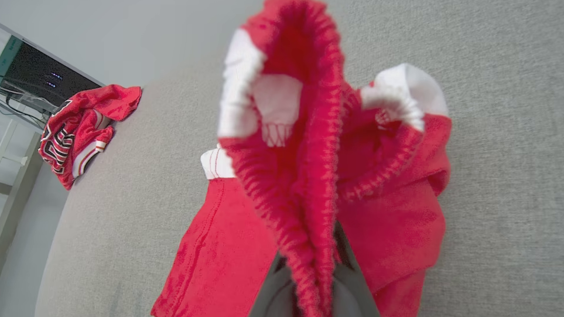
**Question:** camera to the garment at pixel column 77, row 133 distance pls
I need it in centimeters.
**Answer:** 47.0

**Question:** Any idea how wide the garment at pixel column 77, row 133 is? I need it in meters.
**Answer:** 0.094

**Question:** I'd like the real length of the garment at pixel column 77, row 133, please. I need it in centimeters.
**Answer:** 17.9

